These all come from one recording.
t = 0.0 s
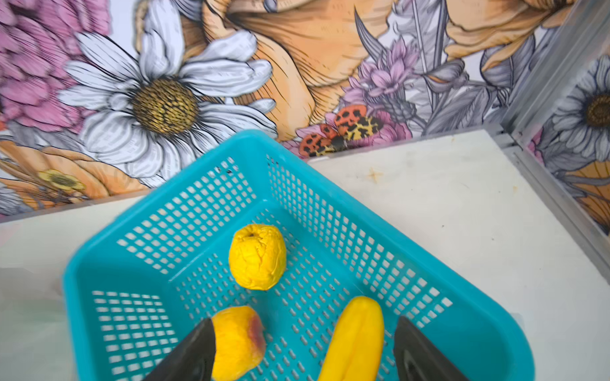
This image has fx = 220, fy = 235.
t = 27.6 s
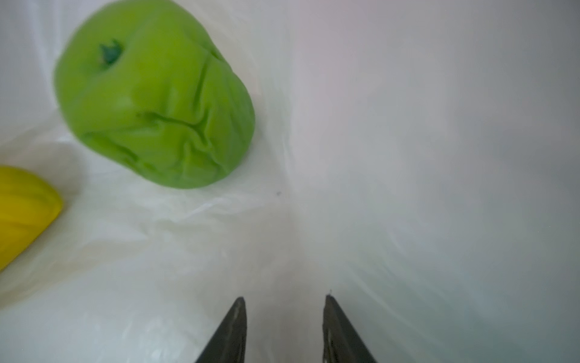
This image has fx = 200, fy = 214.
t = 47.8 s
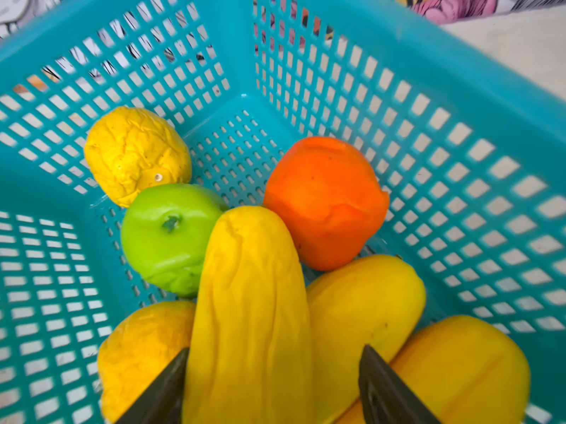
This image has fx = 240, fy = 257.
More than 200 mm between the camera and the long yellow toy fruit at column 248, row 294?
No
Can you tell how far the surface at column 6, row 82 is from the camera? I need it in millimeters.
149 mm
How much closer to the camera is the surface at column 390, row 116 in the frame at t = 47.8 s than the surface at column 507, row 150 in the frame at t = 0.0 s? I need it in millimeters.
239 mm
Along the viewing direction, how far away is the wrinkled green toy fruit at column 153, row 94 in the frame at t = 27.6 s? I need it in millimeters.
76 mm
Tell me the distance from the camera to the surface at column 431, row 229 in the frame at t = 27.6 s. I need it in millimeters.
119 mm
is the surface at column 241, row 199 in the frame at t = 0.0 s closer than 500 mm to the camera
Yes
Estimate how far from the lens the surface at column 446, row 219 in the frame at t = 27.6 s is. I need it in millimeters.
120 mm
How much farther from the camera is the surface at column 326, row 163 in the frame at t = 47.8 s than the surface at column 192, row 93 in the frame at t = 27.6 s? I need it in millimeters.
47 mm
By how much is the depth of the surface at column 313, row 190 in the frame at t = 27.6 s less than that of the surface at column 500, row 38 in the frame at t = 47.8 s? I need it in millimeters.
110 mm
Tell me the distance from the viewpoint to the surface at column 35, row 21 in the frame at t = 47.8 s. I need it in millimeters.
149 mm
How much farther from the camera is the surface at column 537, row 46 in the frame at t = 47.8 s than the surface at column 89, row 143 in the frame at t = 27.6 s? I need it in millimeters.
141 mm
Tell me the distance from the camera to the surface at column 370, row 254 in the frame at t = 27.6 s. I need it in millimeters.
115 mm
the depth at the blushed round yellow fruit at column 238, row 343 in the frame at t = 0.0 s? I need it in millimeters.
205 mm
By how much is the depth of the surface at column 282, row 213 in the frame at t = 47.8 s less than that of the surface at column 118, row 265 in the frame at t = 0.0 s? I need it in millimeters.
129 mm
